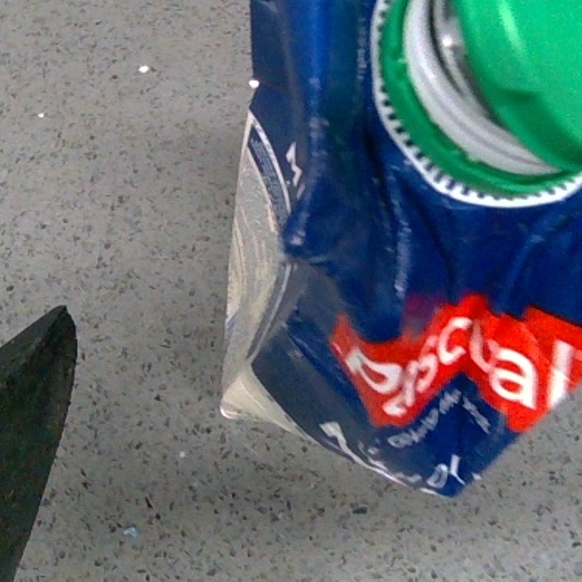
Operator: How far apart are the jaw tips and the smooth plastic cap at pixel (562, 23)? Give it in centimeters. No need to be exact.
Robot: Around 6 cm.
